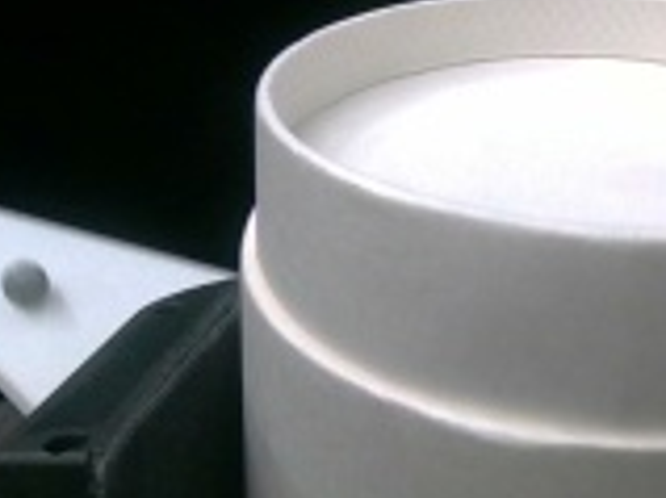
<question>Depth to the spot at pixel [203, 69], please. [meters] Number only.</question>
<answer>1.160</answer>
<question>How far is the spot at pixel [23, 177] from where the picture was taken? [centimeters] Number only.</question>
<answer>116.0</answer>
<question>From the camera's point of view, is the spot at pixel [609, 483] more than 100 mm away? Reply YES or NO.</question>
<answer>NO</answer>
